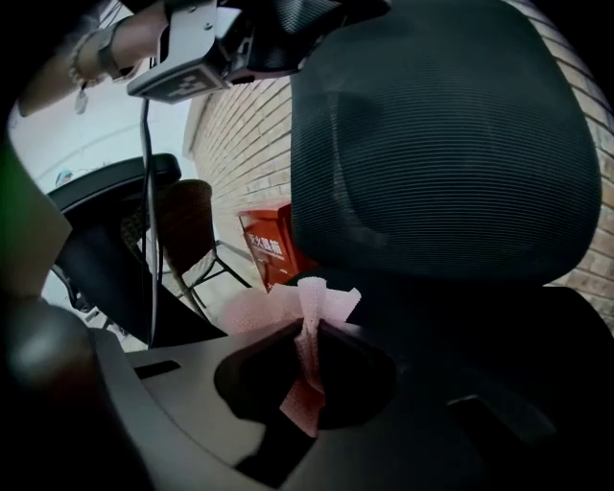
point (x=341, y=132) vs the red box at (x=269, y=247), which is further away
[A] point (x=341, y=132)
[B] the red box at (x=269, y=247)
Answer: B
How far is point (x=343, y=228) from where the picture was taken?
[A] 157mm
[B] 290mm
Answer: A
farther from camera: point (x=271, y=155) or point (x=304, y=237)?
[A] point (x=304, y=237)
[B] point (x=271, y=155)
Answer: B
